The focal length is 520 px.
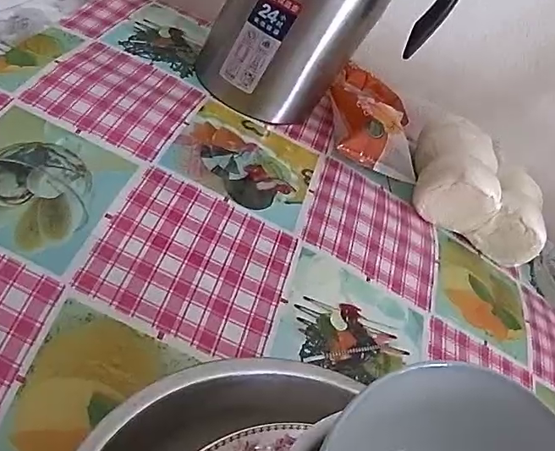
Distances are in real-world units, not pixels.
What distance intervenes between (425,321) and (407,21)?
0.349 meters

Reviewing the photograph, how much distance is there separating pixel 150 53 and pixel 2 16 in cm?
15.5

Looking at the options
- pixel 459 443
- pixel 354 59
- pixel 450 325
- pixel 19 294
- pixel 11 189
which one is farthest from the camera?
pixel 354 59

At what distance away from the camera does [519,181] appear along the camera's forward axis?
0.494 m

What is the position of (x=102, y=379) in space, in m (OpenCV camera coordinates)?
(-0.092, 0.076, 0.252)

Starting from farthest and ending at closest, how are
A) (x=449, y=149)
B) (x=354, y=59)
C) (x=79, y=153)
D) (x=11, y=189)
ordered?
(x=354, y=59) > (x=449, y=149) > (x=79, y=153) > (x=11, y=189)

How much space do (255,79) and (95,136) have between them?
151 mm

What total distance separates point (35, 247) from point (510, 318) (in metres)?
0.407

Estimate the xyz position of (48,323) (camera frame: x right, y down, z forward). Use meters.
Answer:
(-0.124, 0.046, 0.258)

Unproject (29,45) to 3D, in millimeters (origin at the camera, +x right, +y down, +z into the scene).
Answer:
(-216, -170, 405)

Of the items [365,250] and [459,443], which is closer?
[459,443]

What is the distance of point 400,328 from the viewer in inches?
14.80

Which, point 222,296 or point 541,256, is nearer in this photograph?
point 222,296

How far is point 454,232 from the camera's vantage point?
19.76 inches

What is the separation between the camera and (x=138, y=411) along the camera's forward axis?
193 millimetres

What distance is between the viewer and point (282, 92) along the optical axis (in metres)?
0.458

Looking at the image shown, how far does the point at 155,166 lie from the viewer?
1.224 ft

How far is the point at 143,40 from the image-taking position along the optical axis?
0.484 meters

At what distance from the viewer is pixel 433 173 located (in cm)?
46.3

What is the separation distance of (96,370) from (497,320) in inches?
13.79

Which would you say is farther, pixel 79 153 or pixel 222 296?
pixel 79 153

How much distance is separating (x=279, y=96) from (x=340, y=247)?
0.154 m

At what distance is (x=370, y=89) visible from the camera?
0.531 metres
